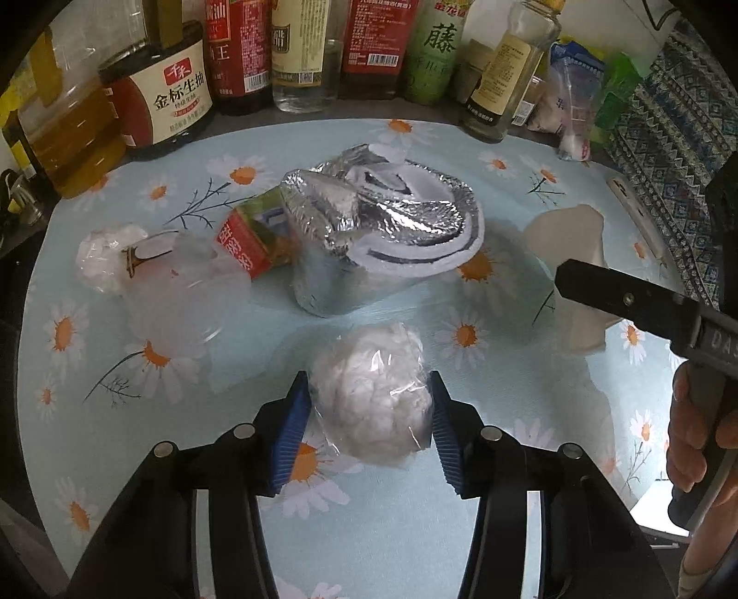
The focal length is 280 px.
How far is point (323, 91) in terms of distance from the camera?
204 millimetres

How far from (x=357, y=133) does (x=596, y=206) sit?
29.7cm

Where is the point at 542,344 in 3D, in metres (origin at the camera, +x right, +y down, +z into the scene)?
(0.117, 0.025, 0.169)

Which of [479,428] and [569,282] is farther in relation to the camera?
[569,282]

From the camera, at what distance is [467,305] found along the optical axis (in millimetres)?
170

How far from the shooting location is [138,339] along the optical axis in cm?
12.8

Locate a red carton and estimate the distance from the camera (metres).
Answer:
(247, 242), 0.142 metres

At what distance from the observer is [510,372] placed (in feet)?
0.52

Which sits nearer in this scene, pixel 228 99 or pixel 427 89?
pixel 228 99

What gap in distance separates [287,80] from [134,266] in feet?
0.66

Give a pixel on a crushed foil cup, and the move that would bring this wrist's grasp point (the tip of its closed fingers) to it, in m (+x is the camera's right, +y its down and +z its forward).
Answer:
[369,240], offset (0.000, -0.054, -0.053)

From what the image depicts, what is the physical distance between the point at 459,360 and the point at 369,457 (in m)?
0.09

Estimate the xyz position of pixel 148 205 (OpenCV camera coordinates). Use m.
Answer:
(-0.173, -0.080, 0.162)

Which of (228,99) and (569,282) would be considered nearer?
(569,282)

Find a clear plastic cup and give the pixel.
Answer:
[175,295]

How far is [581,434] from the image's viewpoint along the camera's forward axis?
0.15 m

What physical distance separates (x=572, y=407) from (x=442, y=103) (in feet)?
1.10

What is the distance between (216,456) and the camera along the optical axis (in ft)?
0.20

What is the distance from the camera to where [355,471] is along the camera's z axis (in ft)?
0.41

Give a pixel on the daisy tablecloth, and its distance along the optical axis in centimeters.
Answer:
[139,415], 11.3 centimeters

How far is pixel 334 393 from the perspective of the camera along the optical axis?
0.09m
